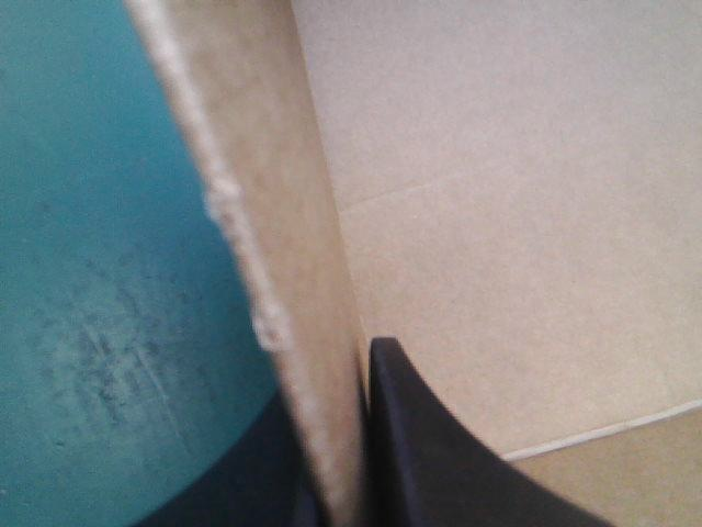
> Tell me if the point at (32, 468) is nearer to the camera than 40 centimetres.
Yes.
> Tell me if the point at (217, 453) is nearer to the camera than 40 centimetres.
Yes.
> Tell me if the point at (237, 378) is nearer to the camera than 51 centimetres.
Yes.
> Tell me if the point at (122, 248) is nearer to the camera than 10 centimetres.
No.
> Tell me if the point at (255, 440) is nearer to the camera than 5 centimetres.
No.
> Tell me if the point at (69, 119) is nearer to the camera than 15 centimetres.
No.
